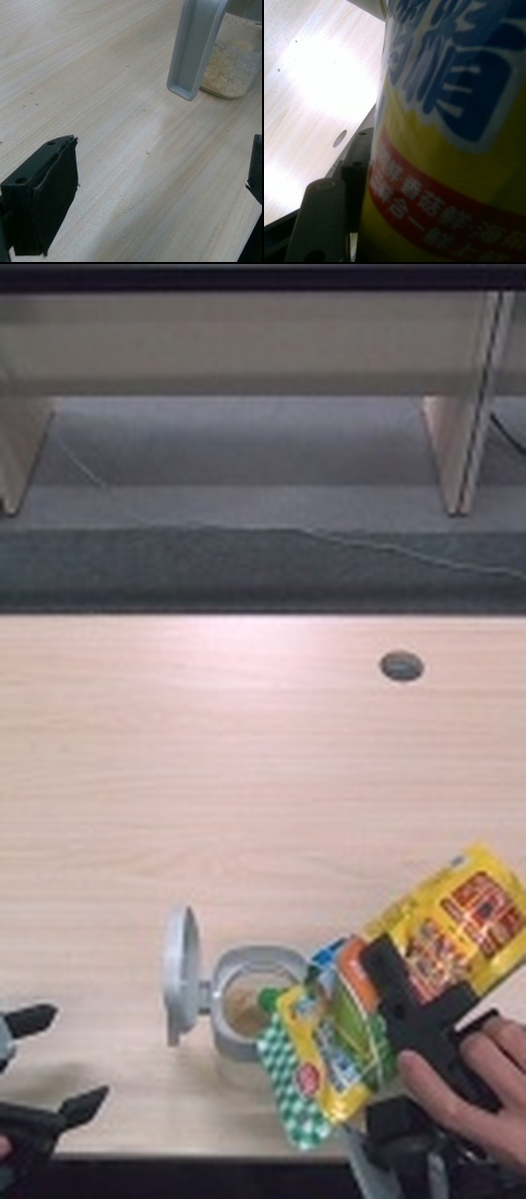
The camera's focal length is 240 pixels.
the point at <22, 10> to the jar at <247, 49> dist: 24.3 cm
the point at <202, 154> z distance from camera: 16.4 cm
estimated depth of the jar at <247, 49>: 15.4 cm
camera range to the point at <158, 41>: 23.9 cm
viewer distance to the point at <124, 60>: 22.2 cm
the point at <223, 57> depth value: 16.4 cm
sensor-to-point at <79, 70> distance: 21.3 cm
